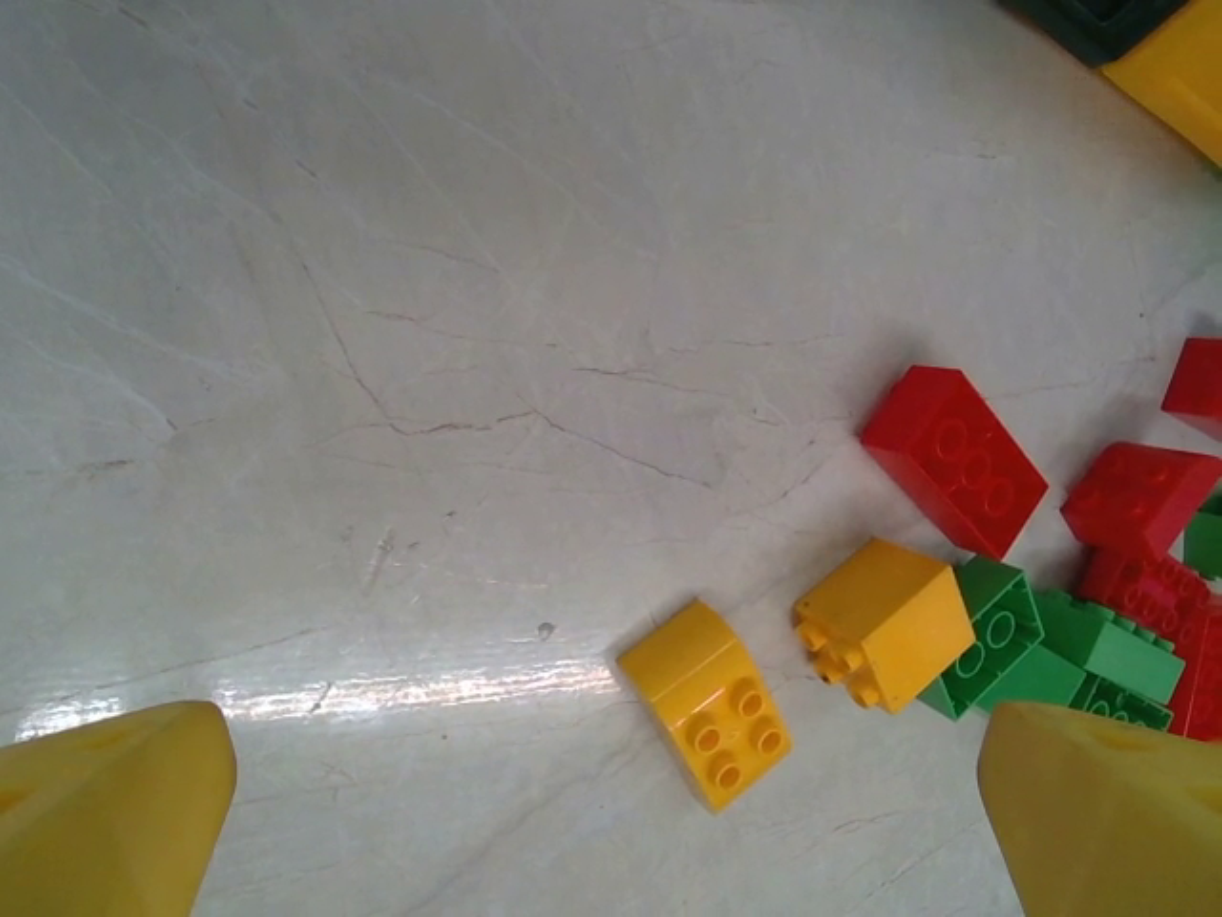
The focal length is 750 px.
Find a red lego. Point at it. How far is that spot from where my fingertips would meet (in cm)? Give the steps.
Where the fingertips would meet: pixel (606, 744), depth ≈ 9.3 cm
Red lego: pixel (936, 434), depth ≈ 22.5 cm
Forward = object depth - fingertip depth = 22.5 - 9.3 = 13.2 cm
Right of the fingertips ≈ 10.1 cm
Down from the fingertips ≈ -4.3 cm
Distance = sqrt(forward^2 + right^2 + down^2) = sqrt(13.2^2 + 10.1^2 + (-4.3)^2) = 17.2 cm
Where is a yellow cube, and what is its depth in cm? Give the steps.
Position in the image: (884, 621)
Edges: (821, 679), (950, 568)
Span in pixels = sqrt((950 - 821)^2 + (679 - 568)^2) = 170 px
Real span ≈ 5.3 cm
Depth = focal length * real span / span in pixels = 750 * 5.3 / 170 = 23.4 cm
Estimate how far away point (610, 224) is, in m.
0.192
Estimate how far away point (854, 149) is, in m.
0.220
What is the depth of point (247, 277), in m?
0.160
